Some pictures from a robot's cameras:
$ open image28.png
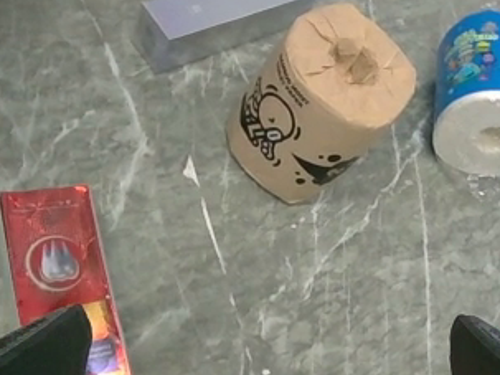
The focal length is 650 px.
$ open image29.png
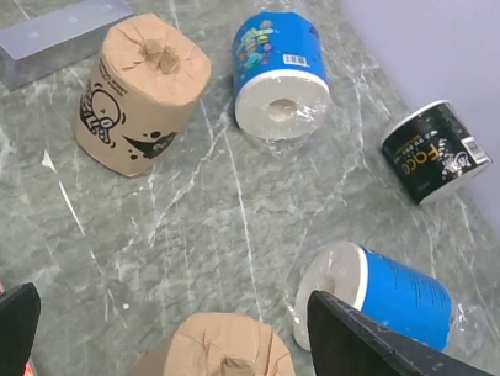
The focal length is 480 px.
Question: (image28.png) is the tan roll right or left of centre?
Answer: right

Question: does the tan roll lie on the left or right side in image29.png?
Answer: left

